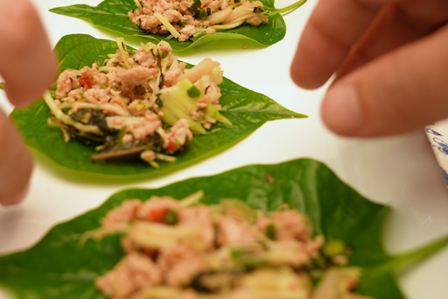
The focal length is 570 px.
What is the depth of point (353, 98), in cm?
13.7
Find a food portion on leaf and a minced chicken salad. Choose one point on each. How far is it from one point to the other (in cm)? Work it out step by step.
Food portion on leaf: at (136, 110), depth ≈ 19.9 cm
Minced chicken salad: at (138, 103), depth ≈ 20.1 cm
Gap across the image ≈ 0.2 cm
Depth gap = 20.1 - 19.9 = 0.2 cm
Straight-line distance = √(gap across the image² + depth gap²) = √(0.2² + 0.2²) = 0.3 cm
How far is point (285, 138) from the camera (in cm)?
19.4
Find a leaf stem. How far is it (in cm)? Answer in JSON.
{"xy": [410, 257], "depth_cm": 14.3}
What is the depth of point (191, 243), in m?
0.138
